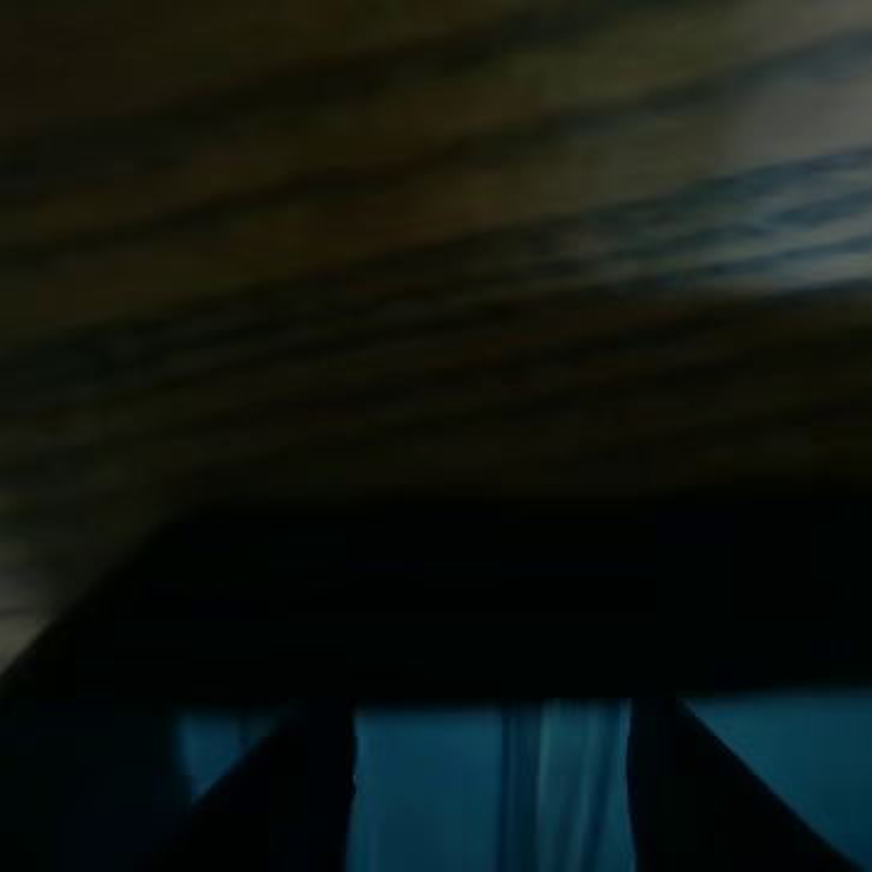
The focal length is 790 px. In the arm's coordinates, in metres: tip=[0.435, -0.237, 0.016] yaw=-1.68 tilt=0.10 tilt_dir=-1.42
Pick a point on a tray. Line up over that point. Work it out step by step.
Tray: at (451, 570)
Where the gripper would land: (477, 621)
Error right in the image ~ -0.005 m
Error up in the image ~ 0.019 m
Image right, in the arm's axes = (cos(yaw), sin(yaw)) = (cos(-1.68), sin(-1.68)) = (-0.109, -0.994)
Image up, in the arm's axes = (-sin(yaw), cos(yaw)) = (0.994, -0.109)
Move = error right * image right + error up * image up = -0.005 * (-0.109, -0.994) + 0.019 * (0.994, -0.109) = (0.019, 0.003) m
Goal = tip + move = (0.435, -0.237) + (0.019, 0.003) = (0.454, -0.234) m
Distance to move = sqrt(0.019**2 + 0.003**2) = 0.019 m
Already lined up (within 0.02 m)? 0.019 < 0.02, so yes
